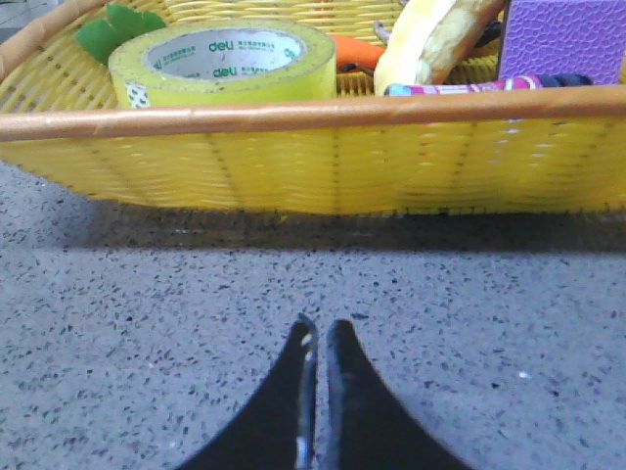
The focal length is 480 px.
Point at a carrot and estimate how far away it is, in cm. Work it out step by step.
Location: (357, 54)
Edges: (355, 71), (357, 39)
Span in the image = sqrt((357 - 355)^2 + (71 - 39)^2) = 32 px
Physical span ≈ 2.0 cm
Distance = focal length * physical span / span in the image = 480 * 2.0 / 32 = 30.0 cm
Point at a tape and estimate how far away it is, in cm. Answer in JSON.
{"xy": [223, 61], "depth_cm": 28.9}
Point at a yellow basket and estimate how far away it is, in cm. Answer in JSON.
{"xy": [294, 158], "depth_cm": 17.5}
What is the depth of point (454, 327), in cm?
17.2
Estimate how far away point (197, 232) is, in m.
0.220
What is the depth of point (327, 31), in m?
0.386
